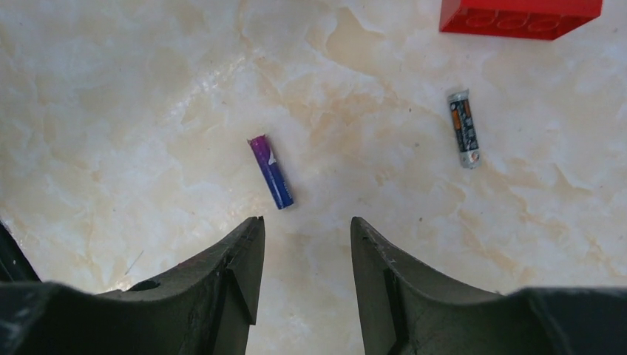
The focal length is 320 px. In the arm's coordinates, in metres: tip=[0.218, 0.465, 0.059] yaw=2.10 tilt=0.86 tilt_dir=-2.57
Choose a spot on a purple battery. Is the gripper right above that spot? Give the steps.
Purple battery: at (259, 144)
Going straight down, the gripper lands at: (309, 213)
Offset right in the picture ≈ -0.028 m
Offset up in the picture ≈ 0.039 m
Picture right, in the arm's axes = (cos(yaw), sin(yaw)) = (cos(2.10), sin(2.10)) = (-0.505, 0.863)
Picture up, in the arm's axes = (-sin(yaw), cos(yaw)) = (-0.863, -0.505)
Move = offset right × picture right + offset up × picture up = -0.028 × (-0.505, 0.863) + 0.039 × (-0.863, -0.505) = (-0.020, -0.044) m
Target = tip + move = (0.218, 0.465) + (-0.020, -0.044) = (0.198, 0.421) m
Distance to move = √((-0.020)² + (-0.044)²) = 0.048 m
Lined up (within 0.02 m)? 0.048 ≥ 0.02, so no
